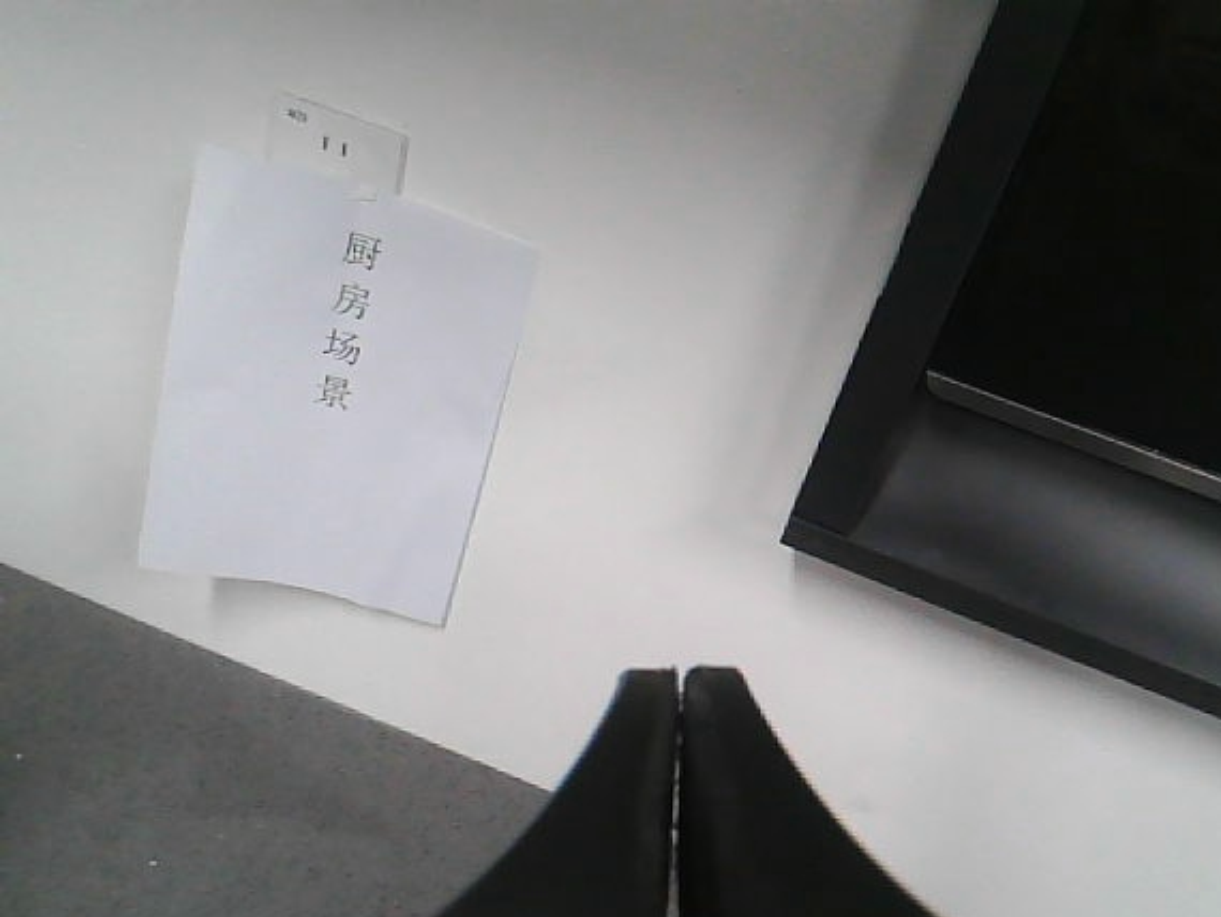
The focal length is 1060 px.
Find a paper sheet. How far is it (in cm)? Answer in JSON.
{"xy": [345, 331], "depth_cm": 68.7}
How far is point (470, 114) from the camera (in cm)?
63.4
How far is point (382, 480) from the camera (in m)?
0.734
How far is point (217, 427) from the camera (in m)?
0.703
